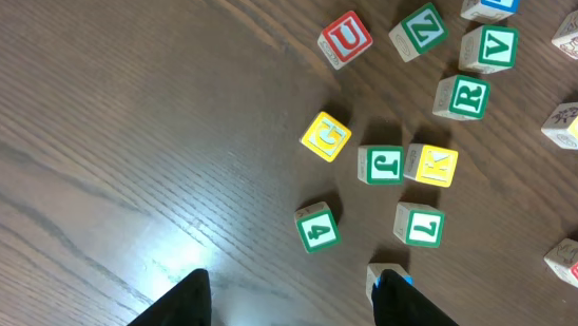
what is distance of the surface at (x=478, y=7) to the camera
(in cm) Round it. Return JSON.
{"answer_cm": 27}
Not the pixel distance, the real one: how far is the surface at (x=116, y=74) from the surface at (x=216, y=35)? (in cm) Round it. Return JSON.
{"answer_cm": 9}
What depth would a depth sensor at the camera report for the surface at (x=513, y=273)? (in cm) Round it. Return JSON.
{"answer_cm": 32}
distance camera the surface at (x=222, y=4)
(in cm) Round it. Return JSON.
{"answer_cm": 29}
Give the depth of the surface at (x=216, y=35) relative to the camera. (in cm) Round it. Return JSON.
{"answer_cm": 29}
